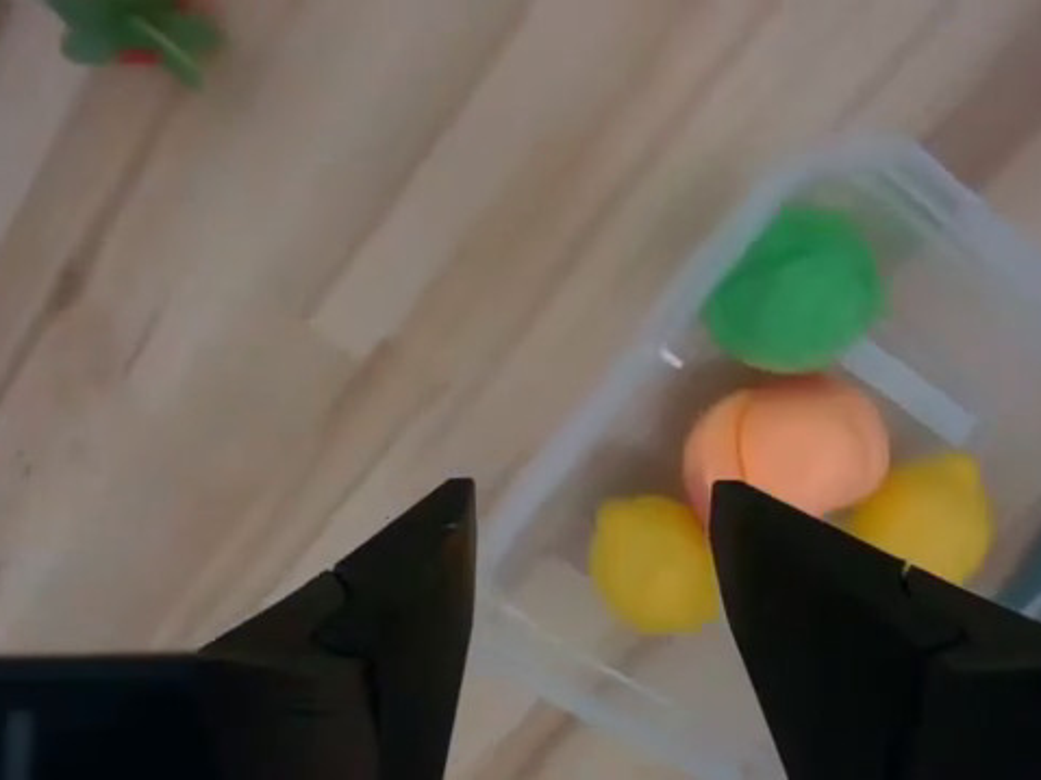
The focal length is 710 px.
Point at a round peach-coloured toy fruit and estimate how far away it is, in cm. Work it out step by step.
Position in the image: (792, 435)
Endpoints: (686, 451), (888, 443)
Span in the image = sqrt((888 - 686)^2 + (451 - 443)^2) = 202 px
Physical span ≈ 6.3 cm
Distance from the camera = focal length * physical span / span in the image = 710 * 6.3 / 202 = 22.1 cm
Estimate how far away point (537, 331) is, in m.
0.236
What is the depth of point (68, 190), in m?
0.215
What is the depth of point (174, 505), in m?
0.252
